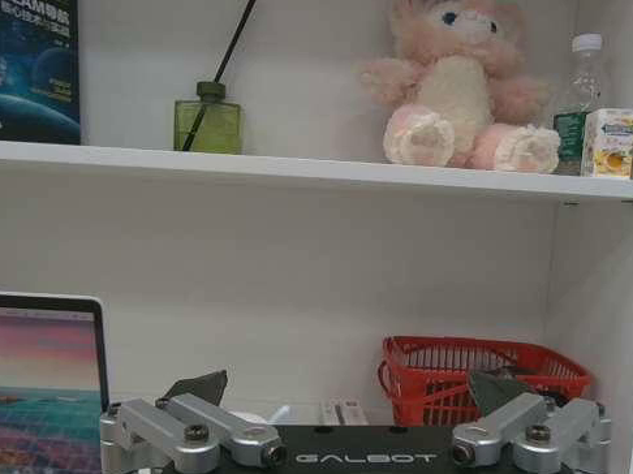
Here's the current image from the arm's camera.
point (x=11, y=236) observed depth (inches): 29.5
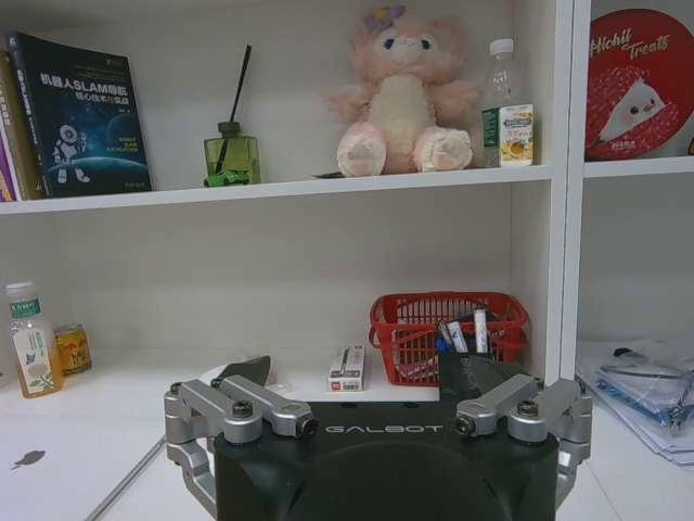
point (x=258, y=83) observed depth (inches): 32.4
